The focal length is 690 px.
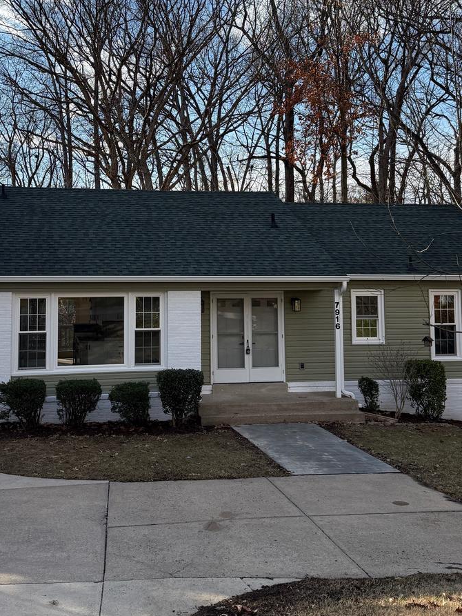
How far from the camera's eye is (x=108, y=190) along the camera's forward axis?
55.0 feet

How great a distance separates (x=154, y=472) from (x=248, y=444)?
7.70 ft

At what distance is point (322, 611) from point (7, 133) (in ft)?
95.5

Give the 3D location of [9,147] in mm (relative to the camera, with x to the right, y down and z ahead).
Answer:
(-10242, -7432, 30776)

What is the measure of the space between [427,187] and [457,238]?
3.70 metres

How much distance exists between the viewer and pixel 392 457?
1072 centimetres

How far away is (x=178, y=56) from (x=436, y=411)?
1748 cm

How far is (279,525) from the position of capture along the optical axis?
7.32 m

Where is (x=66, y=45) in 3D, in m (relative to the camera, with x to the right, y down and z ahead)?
(-6.44, -10.26, 25.80)

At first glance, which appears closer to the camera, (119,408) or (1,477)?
(1,477)

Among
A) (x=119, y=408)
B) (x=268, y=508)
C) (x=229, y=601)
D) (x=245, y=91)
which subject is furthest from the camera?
(x=245, y=91)

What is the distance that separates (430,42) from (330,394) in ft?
34.1

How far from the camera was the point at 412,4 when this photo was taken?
21.3 metres

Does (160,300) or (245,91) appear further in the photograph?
(245,91)

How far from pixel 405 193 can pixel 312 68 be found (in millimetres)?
6666

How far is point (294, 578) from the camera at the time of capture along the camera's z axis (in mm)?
5909

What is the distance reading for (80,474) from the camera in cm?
931

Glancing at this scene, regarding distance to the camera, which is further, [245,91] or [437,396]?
[245,91]

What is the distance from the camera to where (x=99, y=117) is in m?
26.7

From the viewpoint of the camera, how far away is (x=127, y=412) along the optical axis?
42.1 feet

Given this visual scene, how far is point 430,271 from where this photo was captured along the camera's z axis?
653 inches

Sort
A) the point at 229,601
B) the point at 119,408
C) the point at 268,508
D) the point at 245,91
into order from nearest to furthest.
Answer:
the point at 229,601 < the point at 268,508 < the point at 119,408 < the point at 245,91

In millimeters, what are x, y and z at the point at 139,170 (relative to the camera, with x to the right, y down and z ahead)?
(-3637, -5461, 26825)
